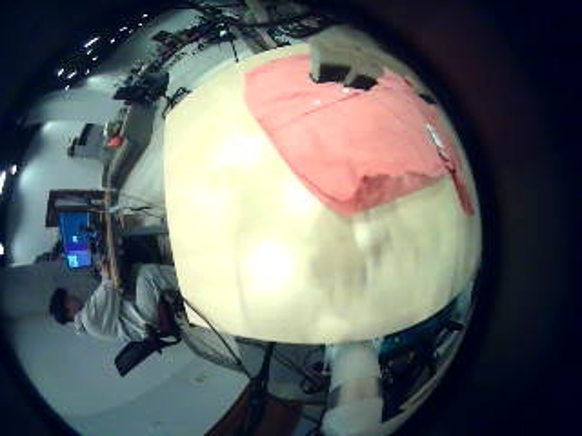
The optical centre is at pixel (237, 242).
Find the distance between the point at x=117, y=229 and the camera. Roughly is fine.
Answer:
79 centimeters.
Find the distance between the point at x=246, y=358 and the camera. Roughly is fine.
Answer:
45 centimeters.
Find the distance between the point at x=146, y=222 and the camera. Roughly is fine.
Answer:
191 centimeters.
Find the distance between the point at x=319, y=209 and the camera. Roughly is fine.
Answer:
18 centimeters.
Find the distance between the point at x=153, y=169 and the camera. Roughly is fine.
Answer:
181 centimeters.
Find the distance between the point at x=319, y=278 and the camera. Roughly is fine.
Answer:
19 centimeters.
